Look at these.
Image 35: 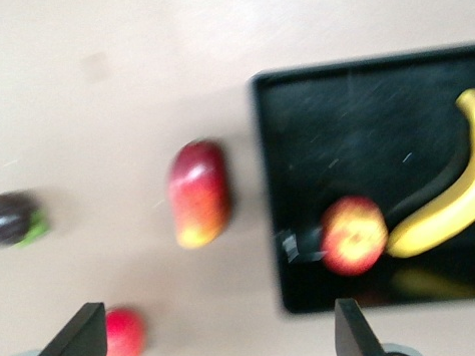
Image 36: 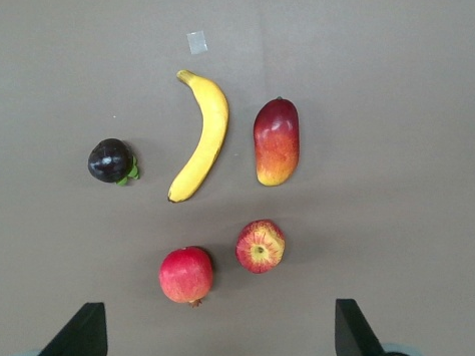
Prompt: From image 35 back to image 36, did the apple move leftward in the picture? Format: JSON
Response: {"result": "yes"}

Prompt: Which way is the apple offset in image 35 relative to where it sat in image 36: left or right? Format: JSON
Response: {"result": "right"}

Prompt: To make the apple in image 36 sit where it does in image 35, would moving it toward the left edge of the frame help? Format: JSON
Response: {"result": "no"}

